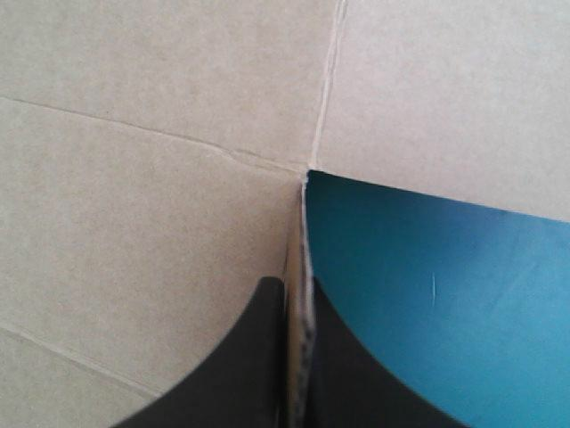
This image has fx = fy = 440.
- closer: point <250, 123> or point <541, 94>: point <541, 94>
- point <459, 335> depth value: 0.169 m
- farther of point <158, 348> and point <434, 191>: point <158, 348>
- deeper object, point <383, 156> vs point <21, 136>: point <21, 136>
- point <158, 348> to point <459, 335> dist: 0.128 m
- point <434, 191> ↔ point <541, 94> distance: 0.047 m
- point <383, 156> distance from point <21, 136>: 0.161 m
